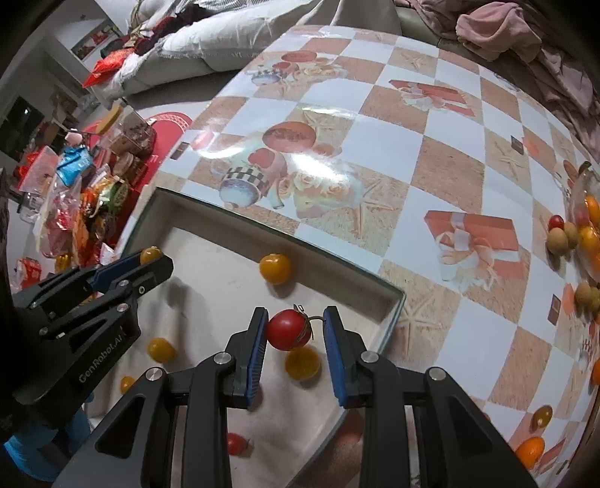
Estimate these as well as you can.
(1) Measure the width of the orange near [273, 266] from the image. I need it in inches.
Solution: 0.8 in
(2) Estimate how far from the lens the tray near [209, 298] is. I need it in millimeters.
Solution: 167 mm
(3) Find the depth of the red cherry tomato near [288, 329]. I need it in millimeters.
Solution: 111 mm
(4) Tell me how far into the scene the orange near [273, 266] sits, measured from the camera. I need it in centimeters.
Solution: 14.4 cm
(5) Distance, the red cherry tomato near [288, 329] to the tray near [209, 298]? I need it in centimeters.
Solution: 8.4 cm
